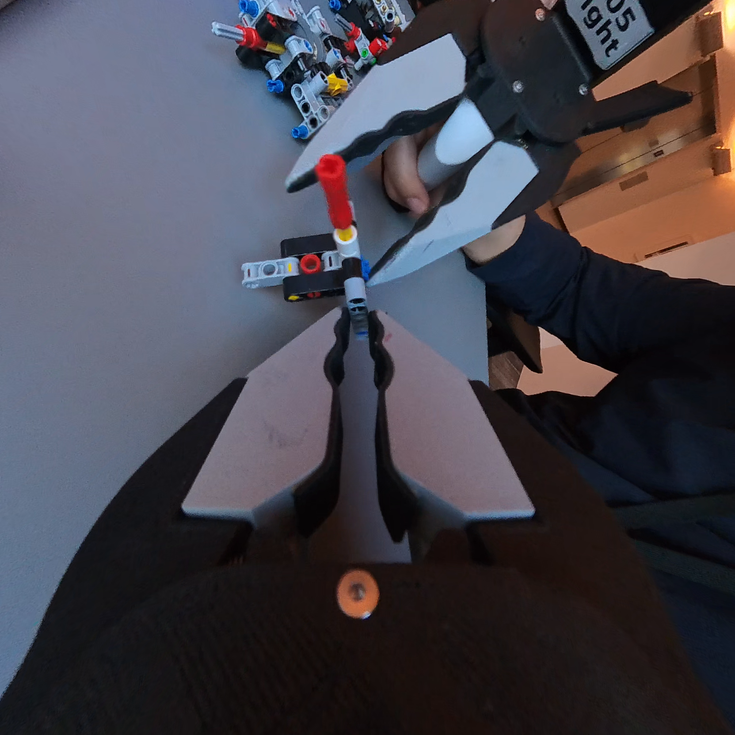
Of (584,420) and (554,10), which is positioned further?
(584,420)

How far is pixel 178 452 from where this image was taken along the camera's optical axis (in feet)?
0.247

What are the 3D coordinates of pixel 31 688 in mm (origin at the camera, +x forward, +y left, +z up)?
(46, 42, -40)

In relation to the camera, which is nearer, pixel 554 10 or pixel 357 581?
pixel 357 581

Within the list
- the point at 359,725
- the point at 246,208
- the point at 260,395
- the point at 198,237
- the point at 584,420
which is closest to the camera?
the point at 359,725

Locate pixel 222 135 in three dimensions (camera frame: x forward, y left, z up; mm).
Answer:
(153, 65, 105)

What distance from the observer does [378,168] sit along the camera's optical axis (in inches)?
10.25

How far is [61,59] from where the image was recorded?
109mm

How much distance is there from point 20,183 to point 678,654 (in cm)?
17.2

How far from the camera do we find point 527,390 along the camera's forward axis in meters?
2.466

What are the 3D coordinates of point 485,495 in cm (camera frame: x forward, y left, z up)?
(6.9, -2.2, -2.4)

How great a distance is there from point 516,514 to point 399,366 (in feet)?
0.153

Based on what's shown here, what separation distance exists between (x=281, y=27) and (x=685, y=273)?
3.648m

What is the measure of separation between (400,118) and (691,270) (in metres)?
3.620

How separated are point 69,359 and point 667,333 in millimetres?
472

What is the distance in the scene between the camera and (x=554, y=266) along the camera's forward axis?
381 millimetres

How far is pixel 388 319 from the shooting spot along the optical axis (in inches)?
4.76

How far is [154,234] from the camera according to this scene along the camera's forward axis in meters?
0.121

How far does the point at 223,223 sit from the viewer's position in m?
0.144

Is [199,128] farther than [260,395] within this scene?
Yes

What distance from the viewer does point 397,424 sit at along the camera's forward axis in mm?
83

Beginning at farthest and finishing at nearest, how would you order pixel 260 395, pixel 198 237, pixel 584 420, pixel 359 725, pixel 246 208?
pixel 584 420
pixel 246 208
pixel 198 237
pixel 260 395
pixel 359 725

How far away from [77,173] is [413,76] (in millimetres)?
132
